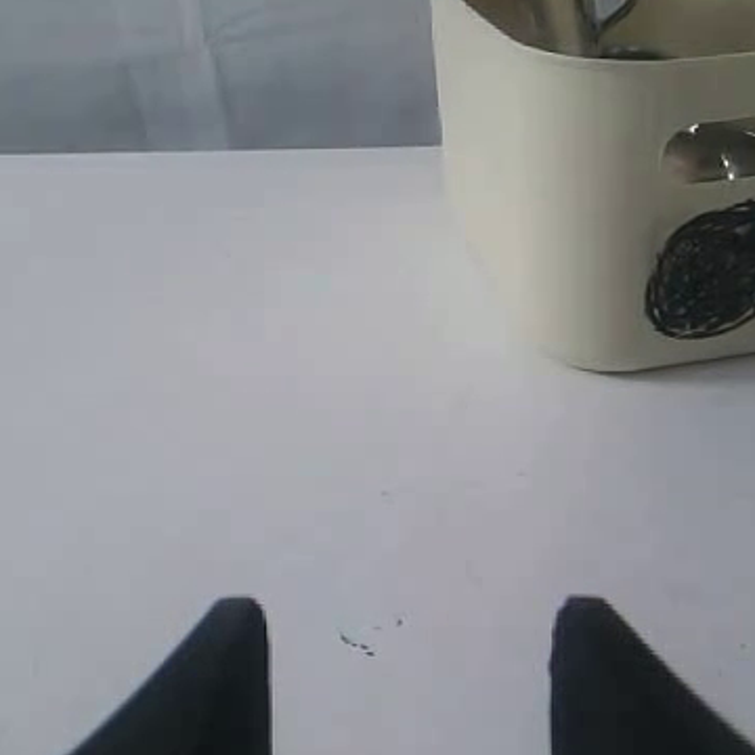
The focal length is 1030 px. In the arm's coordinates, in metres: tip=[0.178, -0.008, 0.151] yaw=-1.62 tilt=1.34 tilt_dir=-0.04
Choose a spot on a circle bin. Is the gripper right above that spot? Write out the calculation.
Circle bin: pixel (565, 254)
Going straight down, the gripper lands: below the image
Offset right in the image ≈ 0.066 m
Offset up in the image ≈ 0.302 m
Image right, in the arm's axes = (cos(yaw), sin(yaw)) = (cos(-1.62), sin(-1.62)) = (-0.049, -0.999)
Image up, in the arm's axes = (-sin(yaw), cos(yaw)) = (0.999, -0.049)
Move = offset right × image right + offset up × image up = 0.066 × (-0.049, -0.999) + 0.302 × (0.999, -0.049) = (0.298, -0.081) m
New position = tip + move = (0.178, -0.008) + (0.298, -0.081) = (0.476, -0.089) m
Distance to move = √(0.298² + (-0.081)²) = 0.309 m
Lined up (within 0.02 m)? 0.309 ≥ 0.02, so no
